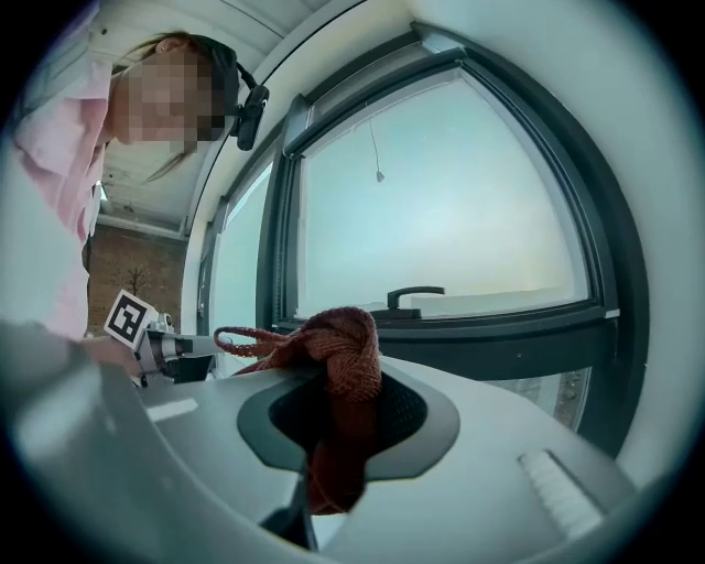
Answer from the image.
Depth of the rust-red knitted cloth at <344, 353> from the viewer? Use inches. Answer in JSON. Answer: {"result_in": 3.1}
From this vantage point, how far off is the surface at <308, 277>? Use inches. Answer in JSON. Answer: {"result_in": 23.5}
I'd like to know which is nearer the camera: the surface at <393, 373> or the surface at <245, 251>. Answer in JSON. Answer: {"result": "surface at <393, 373>"}
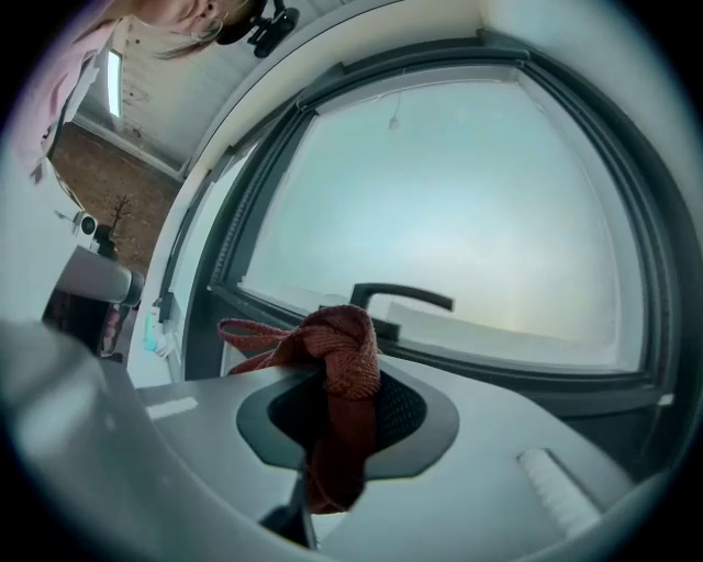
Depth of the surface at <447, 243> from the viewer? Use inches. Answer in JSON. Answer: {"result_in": 8.3}
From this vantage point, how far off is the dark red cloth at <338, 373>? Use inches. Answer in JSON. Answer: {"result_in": 3.0}
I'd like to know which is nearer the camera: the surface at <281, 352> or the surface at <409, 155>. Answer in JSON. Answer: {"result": "surface at <281, 352>"}
